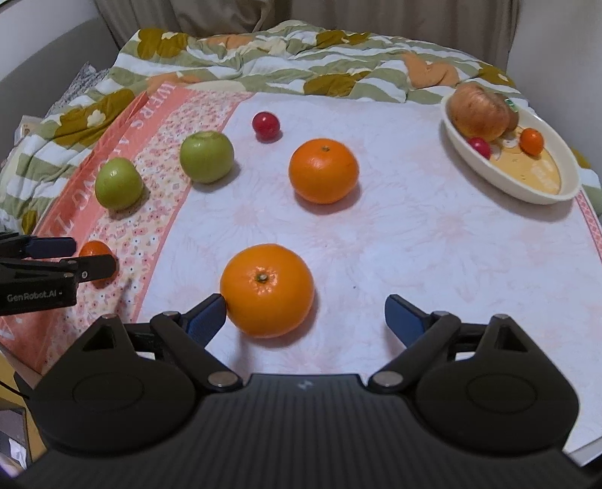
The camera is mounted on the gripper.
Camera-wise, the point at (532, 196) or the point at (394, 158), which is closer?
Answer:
The point at (532, 196).
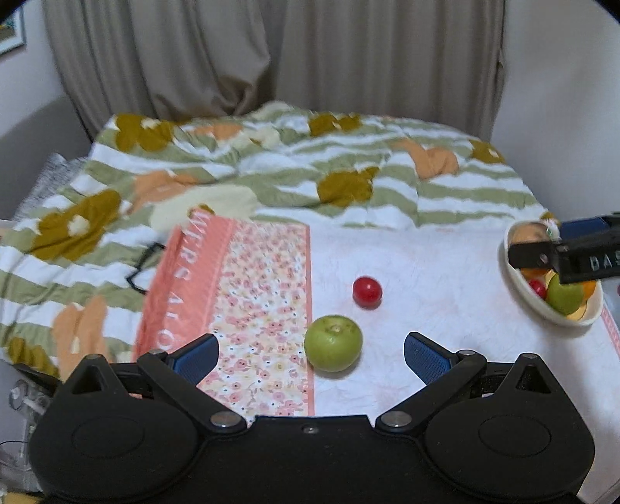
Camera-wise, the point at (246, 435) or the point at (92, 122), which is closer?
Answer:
The point at (246, 435).
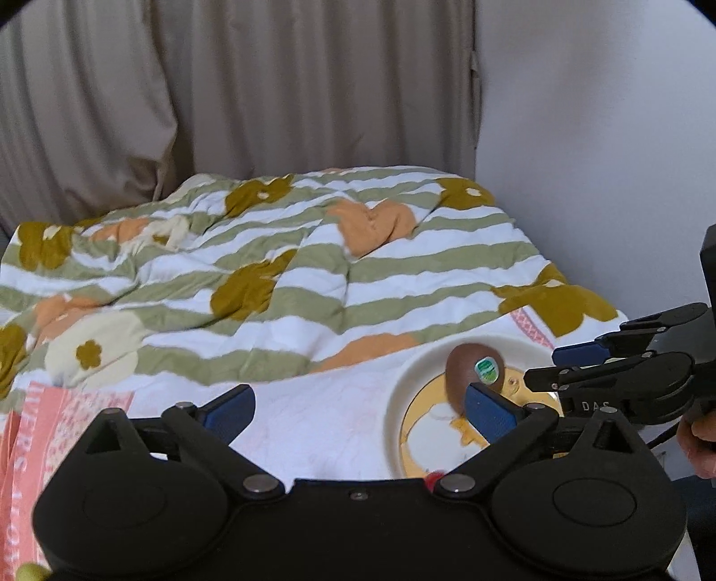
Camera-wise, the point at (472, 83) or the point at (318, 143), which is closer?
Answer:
The point at (472, 83).
